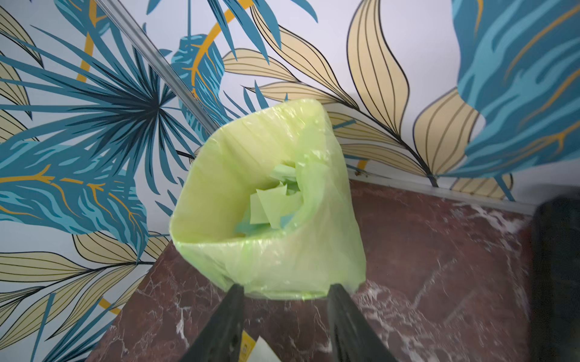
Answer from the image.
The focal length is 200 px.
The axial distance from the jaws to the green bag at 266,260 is 7.7 cm.
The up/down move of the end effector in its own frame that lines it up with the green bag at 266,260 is 6.3 cm down.
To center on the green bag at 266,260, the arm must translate left.
